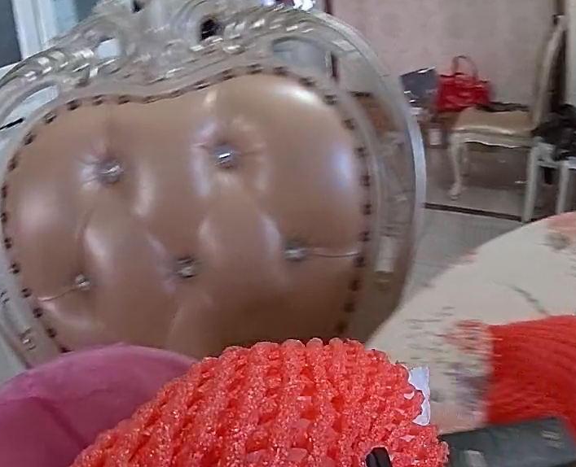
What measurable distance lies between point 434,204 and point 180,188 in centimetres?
246.6

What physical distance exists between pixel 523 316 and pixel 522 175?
9.132 feet

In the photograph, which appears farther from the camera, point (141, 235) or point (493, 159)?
point (493, 159)

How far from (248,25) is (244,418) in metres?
0.519

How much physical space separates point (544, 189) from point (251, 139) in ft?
7.607

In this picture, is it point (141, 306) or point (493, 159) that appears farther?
point (493, 159)

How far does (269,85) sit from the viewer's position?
21.26 inches

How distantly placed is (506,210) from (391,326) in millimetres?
2518

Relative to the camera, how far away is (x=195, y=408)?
0.107 meters

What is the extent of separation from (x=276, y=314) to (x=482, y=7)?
371.3 centimetres

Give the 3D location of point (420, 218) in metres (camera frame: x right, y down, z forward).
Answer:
(0.149, -0.020, 0.556)

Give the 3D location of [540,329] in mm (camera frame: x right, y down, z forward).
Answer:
(174, 60, 311)

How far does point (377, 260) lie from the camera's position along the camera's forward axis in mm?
575

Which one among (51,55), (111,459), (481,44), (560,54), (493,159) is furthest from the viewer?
(481,44)

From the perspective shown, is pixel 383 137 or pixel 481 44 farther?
pixel 481 44

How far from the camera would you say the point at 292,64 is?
0.548 meters

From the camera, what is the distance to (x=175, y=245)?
0.528 metres

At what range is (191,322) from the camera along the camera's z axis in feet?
1.800

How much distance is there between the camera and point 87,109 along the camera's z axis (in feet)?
1.744

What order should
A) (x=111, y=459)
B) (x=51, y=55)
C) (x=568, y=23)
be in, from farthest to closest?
(x=568, y=23), (x=51, y=55), (x=111, y=459)

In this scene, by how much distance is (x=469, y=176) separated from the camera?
3117mm

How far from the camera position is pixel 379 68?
1.741 ft

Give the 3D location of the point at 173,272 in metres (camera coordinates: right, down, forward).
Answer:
(-0.123, 0.040, 0.535)
